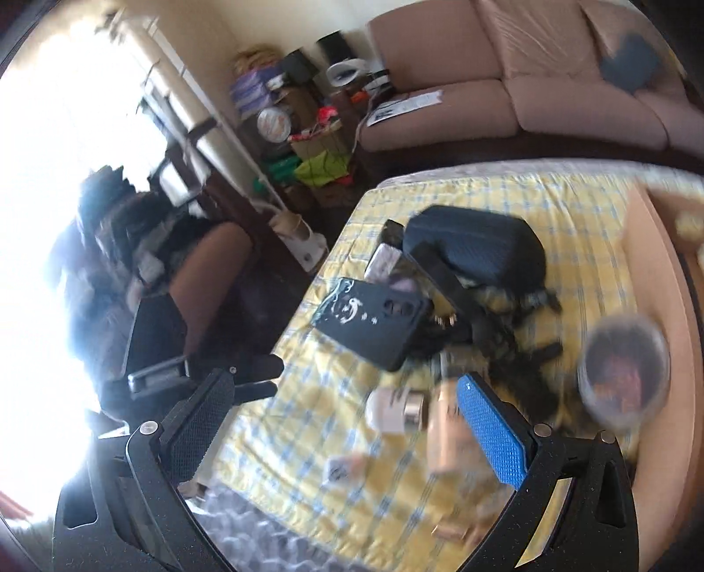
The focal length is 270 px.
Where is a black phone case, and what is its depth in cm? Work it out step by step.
Location: (375, 320)
Endpoints: (352, 351), (387, 286)
Span in the image = sqrt((387 - 352)^2 + (351 - 286)^2) = 74 px
True span ≈ 7.3 cm
Distance from the camera = focal length * true span / span in the image = 270 * 7.3 / 74 = 26.6 cm
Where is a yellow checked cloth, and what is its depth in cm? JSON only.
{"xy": [379, 523], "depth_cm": 15.9}
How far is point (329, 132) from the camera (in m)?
1.042
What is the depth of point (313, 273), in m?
1.091
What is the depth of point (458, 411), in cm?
16.2
